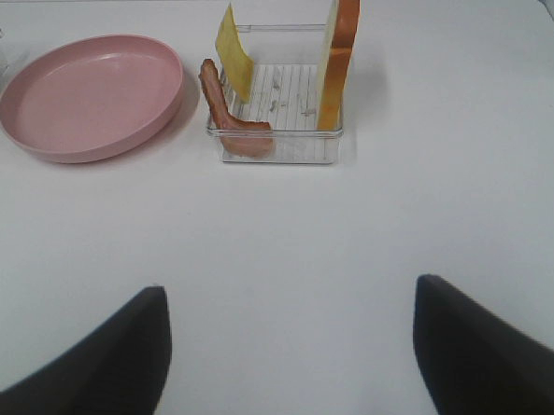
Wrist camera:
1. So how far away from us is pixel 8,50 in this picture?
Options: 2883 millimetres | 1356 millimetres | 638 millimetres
638 millimetres
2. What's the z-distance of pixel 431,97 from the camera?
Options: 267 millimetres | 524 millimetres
524 millimetres
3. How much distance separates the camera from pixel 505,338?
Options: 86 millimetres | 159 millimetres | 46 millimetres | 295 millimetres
86 millimetres
